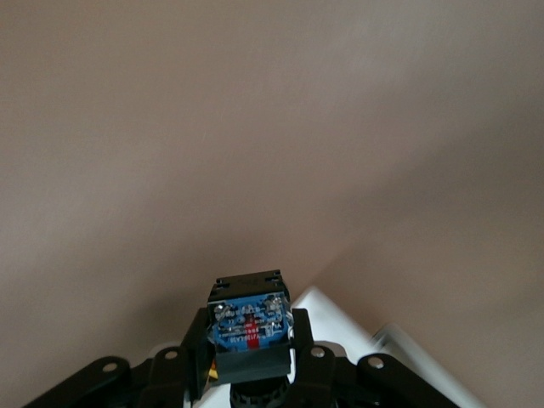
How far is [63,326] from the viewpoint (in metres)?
0.335

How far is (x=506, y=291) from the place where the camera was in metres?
0.349

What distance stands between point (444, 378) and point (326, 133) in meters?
0.292

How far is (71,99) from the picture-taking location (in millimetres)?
304

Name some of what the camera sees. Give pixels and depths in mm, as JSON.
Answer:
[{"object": "button", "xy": [248, 326], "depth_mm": 137}]

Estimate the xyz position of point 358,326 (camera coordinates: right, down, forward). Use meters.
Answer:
(0.089, 0.129, 0.348)

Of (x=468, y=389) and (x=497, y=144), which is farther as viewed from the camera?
(x=468, y=389)

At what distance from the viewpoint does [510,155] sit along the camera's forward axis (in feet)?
1.074

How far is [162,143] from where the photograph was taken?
313mm

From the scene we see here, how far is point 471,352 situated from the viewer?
0.357 meters

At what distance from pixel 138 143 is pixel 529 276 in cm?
42.5

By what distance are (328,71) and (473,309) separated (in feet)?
0.955

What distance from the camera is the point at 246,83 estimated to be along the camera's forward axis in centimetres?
30.9

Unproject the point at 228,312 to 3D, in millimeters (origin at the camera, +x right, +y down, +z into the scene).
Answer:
(-19, 45, 138)

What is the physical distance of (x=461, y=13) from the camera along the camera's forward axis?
0.306m

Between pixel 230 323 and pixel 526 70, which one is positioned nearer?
pixel 230 323

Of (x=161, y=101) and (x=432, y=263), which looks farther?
(x=432, y=263)

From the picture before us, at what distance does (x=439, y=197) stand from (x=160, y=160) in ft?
0.917
